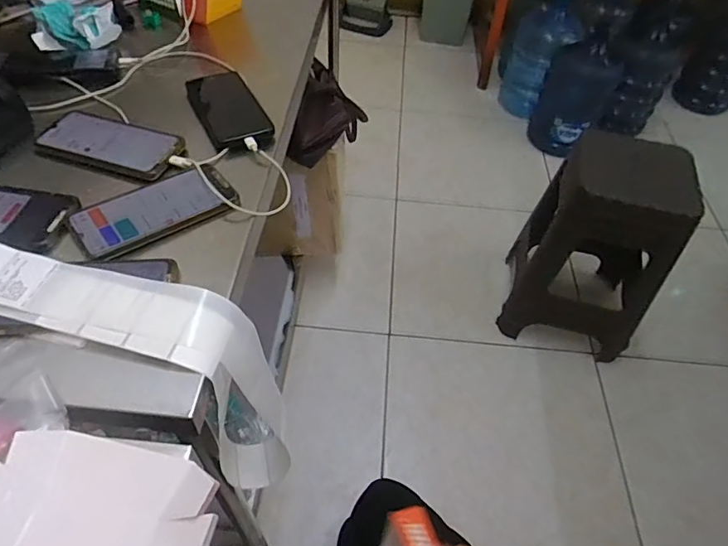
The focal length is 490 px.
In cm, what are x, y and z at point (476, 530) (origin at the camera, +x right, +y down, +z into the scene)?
(25.9, 59.7, 111.1)

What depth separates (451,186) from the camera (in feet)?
6.864

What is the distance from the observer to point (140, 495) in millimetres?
379

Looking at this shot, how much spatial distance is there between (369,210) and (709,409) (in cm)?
117.0

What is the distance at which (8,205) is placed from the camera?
53.8 centimetres

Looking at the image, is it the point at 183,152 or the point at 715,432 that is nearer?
the point at 183,152

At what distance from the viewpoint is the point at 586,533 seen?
3.590 ft

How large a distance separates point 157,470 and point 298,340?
3.375ft

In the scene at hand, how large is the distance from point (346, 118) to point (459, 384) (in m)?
0.748

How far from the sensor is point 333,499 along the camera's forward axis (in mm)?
1139

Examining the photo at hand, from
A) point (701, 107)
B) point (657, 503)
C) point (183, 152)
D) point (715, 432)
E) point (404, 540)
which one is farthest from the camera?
point (701, 107)

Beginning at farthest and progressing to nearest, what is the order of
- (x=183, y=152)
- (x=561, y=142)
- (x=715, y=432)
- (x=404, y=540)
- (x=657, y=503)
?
(x=561, y=142), (x=715, y=432), (x=657, y=503), (x=183, y=152), (x=404, y=540)

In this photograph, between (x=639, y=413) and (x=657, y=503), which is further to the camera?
(x=639, y=413)

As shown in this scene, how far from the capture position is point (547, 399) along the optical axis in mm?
1280

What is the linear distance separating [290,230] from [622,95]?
58.79 inches

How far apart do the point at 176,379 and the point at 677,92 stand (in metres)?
2.758

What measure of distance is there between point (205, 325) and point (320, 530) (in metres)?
0.855

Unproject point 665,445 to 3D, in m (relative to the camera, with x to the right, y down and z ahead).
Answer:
(0.766, 0.439, 1.232)

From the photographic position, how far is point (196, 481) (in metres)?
0.391

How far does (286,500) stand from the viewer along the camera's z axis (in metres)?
1.123

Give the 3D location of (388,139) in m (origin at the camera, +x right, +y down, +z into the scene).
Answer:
(0.102, -0.559, 2.084)

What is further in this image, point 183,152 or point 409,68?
point 409,68

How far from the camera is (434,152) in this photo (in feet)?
7.048
